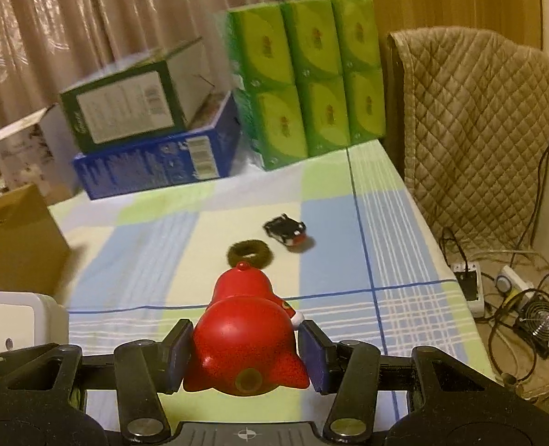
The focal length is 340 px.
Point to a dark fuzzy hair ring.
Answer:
(248,252)

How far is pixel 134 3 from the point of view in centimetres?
121.7

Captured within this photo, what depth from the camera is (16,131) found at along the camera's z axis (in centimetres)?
50.9

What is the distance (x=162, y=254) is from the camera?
43.1 cm

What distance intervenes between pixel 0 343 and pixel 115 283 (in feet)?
0.823

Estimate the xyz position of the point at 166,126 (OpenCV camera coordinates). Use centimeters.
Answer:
(-16.8, -15.5, 51.3)

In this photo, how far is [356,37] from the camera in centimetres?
49.5

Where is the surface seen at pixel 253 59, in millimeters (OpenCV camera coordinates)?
(-26, -240, 466)

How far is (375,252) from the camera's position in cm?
38.0

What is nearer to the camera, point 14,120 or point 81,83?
point 81,83

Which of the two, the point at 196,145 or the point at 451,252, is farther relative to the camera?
the point at 451,252

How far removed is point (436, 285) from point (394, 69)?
438mm

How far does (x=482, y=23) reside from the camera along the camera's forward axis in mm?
543

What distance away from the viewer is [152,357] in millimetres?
92

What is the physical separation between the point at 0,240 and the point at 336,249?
39.3cm

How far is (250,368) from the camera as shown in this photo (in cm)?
11.4

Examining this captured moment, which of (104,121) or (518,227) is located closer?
(104,121)

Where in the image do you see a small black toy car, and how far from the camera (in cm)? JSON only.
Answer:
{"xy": [287, 230], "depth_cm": 40.3}

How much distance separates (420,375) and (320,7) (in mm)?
522
